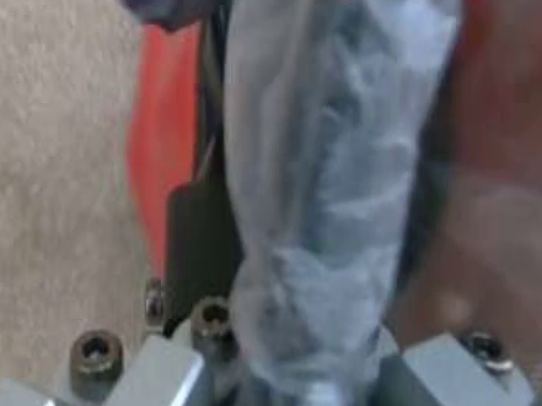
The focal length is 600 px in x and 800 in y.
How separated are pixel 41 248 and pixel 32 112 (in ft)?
0.21

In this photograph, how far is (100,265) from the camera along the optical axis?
0.37 metres

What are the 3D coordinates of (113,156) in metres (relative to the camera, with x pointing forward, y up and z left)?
(0.368, 0.023, 0.100)

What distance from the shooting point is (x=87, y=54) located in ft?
1.18

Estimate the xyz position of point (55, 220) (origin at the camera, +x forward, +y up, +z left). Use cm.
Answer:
(36.0, -0.8, 13.5)

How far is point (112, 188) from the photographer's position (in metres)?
0.37

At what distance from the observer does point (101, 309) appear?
0.37m

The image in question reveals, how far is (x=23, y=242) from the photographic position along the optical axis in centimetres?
35.5

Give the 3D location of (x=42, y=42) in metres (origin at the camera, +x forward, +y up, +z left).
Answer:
(0.352, 0.075, 0.142)

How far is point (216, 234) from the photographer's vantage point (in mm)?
122

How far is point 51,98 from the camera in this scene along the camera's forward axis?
1.166 feet

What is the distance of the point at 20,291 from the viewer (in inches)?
13.98

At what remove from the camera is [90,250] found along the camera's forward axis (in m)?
0.37
